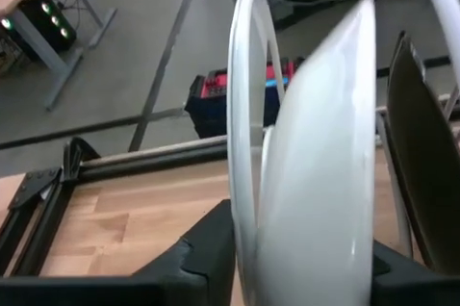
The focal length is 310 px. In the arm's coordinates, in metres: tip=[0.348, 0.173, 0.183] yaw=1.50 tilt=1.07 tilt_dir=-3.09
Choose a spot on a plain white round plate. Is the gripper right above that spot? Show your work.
Plain white round plate: pixel (322, 174)
Spot straight below the gripper: (267, 212)
Error right in the picture ~ 0.018 m
Error up in the picture ~ -0.013 m, ignoring height (the point only appears above the landing spot because of the viewpoint)
Picture right, in the arm's axes = (cos(yaw), sin(yaw)) = (cos(1.50), sin(1.50)) = (0.071, 0.997)
Picture up, in the arm's axes = (-sin(yaw), cos(yaw)) = (-0.997, 0.071)
Move = error right * picture right + error up * picture up = 0.018 * (0.071, 0.997) + (-0.013) * (-0.997, 0.071) = (0.014, 0.017) m
Goal = tip + move = (0.348, 0.173) + (0.014, 0.017) = (0.362, 0.190) m
Length of the move = sqrt(0.014**2 + 0.017**2) = 0.022 m
Lined up (within 0.02 m)? 0.022 >= 0.02, so no
